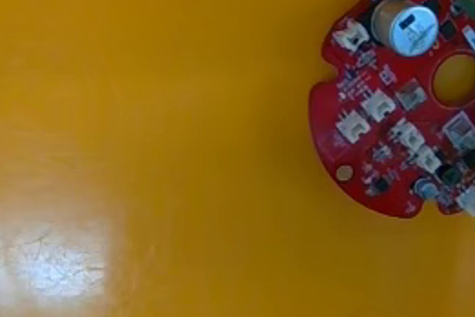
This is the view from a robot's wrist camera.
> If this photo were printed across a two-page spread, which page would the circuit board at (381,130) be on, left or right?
right
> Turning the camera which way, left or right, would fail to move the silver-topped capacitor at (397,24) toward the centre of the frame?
left
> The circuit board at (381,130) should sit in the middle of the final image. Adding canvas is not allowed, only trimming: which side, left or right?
left
